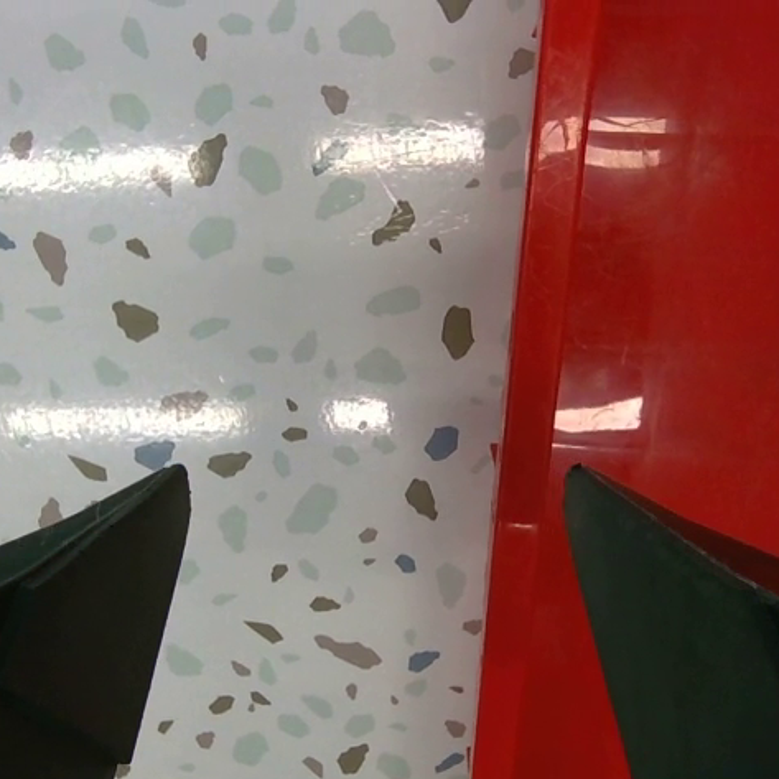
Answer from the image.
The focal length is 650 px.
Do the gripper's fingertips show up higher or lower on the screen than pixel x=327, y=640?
Higher.
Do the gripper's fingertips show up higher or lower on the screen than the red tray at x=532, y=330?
Lower.
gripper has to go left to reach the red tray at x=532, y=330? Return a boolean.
False
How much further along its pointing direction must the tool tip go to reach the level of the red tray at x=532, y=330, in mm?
Roughly 44 millimetres.
